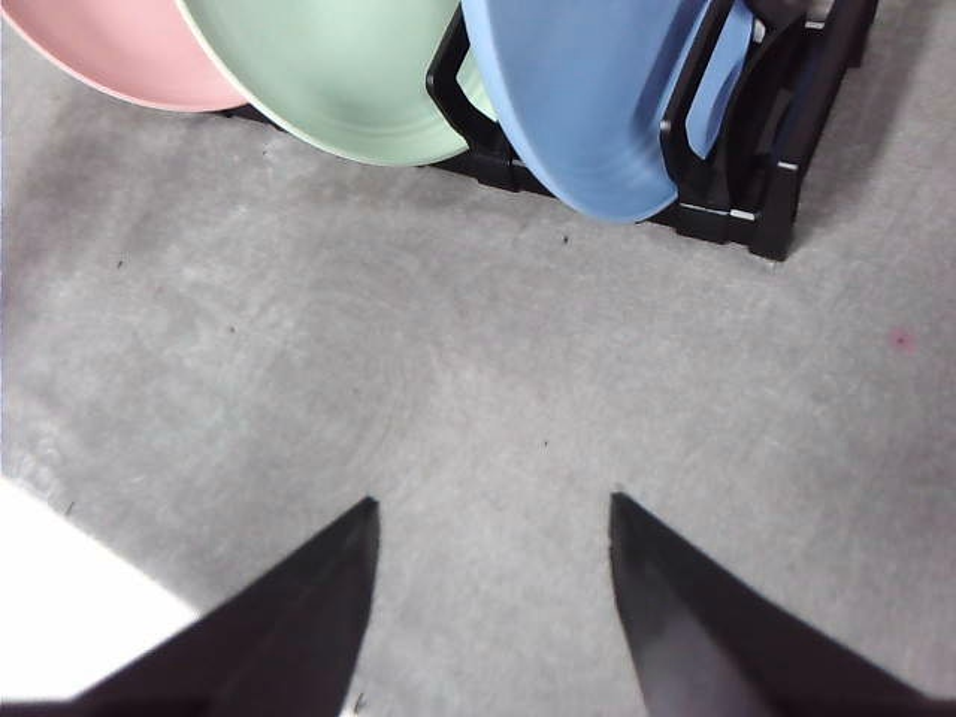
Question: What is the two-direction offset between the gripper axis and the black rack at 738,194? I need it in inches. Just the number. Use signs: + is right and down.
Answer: 4.4, -1.2

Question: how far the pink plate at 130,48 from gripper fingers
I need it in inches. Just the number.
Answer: 15.6

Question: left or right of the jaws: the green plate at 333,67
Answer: left

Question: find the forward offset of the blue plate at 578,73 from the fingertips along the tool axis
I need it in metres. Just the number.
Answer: 0.174

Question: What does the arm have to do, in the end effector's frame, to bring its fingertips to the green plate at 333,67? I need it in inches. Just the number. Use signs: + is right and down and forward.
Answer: -3.1, -3.3, 10.4

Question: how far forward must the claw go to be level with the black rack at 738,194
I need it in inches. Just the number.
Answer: 8.2

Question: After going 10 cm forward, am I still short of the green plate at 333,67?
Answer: yes

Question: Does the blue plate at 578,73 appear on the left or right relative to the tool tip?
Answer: right

